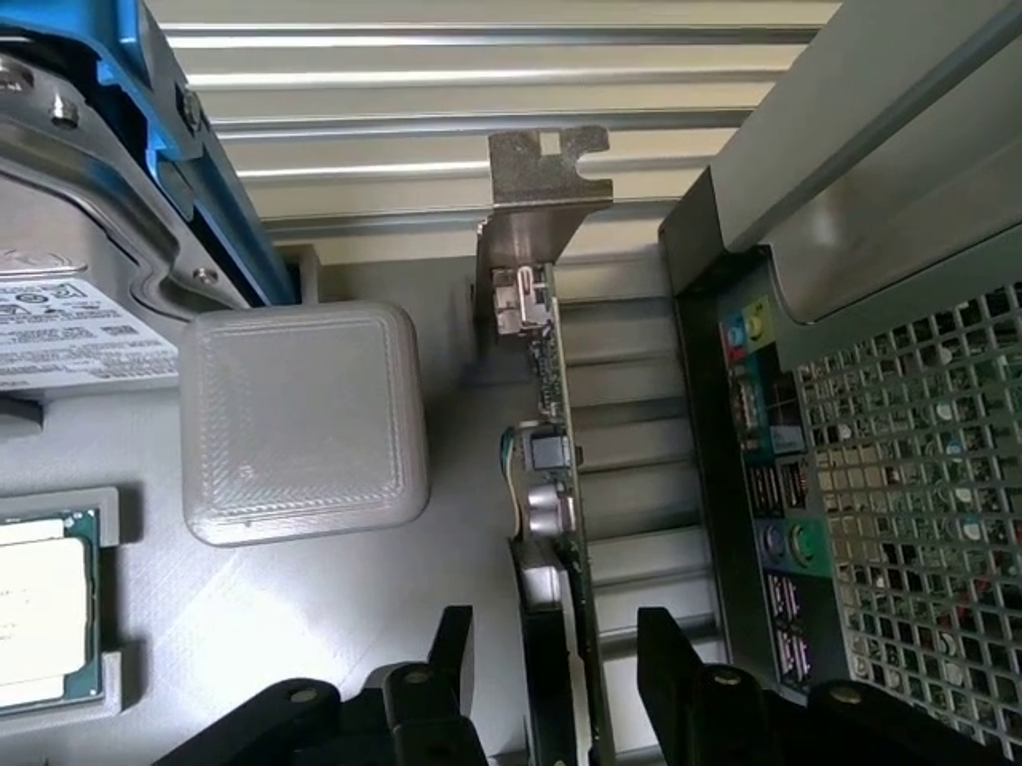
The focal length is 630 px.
If depth keying removed only the more distant of the grey block located at [305, 418] and the gpu located at [554, 461], would the gpu located at [554, 461] disappear from the picture? Answer in JSON.
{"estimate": "yes"}
Would a block dropped immediately to the image-left of the grey block located at [305, 418] crowd the space between the grey block located at [305, 418] and the gpu located at [554, 461]? Answer in JSON.
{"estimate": "no"}
If the camera image is displayed rotated a half-turn, which side, left or right, would the gpu located at [554, 461] be on relative to the grey block located at [305, 418]? Answer in JSON.
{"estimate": "left"}
With one ping from a sonar on the camera, would it pick up the echo off the gpu located at [554, 461] after the one off the grey block located at [305, 418]? Answer in JSON.
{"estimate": "yes"}
